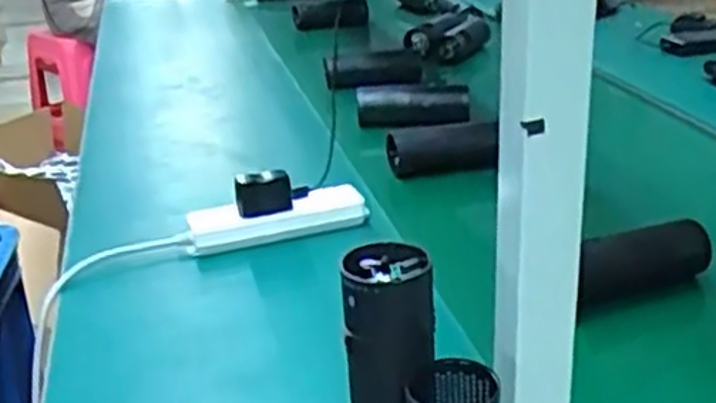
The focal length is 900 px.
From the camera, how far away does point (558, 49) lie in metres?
0.46

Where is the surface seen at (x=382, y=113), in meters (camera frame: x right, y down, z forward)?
(0.036, -0.128, 1.317)

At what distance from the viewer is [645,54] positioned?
1587mm

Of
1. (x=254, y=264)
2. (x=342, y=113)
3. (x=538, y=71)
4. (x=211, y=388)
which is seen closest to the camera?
(x=538, y=71)

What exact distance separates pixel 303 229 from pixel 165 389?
0.28 meters

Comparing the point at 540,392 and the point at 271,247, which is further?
the point at 271,247

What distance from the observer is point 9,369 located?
2.978ft

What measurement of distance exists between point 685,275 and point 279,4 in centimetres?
166.0

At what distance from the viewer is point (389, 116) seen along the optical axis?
4.287ft

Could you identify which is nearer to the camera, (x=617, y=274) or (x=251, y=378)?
(x=251, y=378)

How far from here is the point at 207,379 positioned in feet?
2.35

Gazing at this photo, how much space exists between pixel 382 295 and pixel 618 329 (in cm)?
38.6

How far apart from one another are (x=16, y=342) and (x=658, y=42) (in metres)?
1.18

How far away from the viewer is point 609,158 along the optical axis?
156.1cm

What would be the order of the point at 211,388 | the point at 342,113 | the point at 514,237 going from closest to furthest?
the point at 514,237 < the point at 211,388 < the point at 342,113

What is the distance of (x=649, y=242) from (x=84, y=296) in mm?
529

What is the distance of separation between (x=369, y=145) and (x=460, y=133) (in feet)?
0.71

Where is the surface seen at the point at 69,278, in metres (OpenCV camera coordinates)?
(-0.275, 0.073, 0.861)

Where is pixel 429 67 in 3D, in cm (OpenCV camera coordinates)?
(13.2, -24.6, 167.2)

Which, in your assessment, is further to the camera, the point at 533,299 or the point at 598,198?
the point at 598,198

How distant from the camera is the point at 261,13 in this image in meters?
2.31

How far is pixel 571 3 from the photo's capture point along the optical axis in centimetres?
44.4

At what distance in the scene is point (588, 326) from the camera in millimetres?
790
